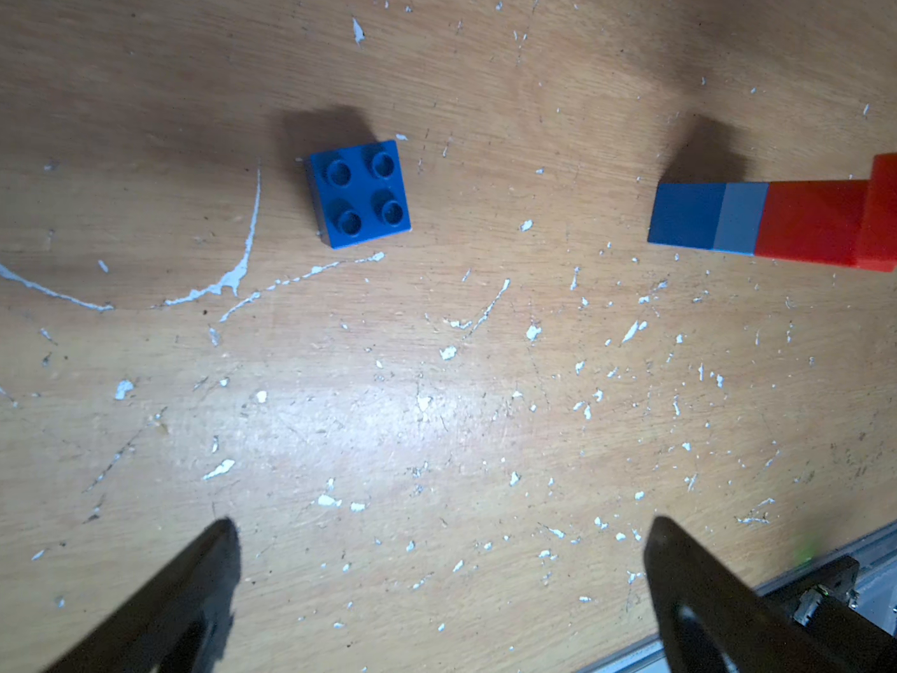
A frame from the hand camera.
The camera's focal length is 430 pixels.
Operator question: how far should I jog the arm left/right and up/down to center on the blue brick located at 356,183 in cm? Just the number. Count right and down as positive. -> [-2.7, -5.2]
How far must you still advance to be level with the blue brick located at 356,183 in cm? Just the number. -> 9.2
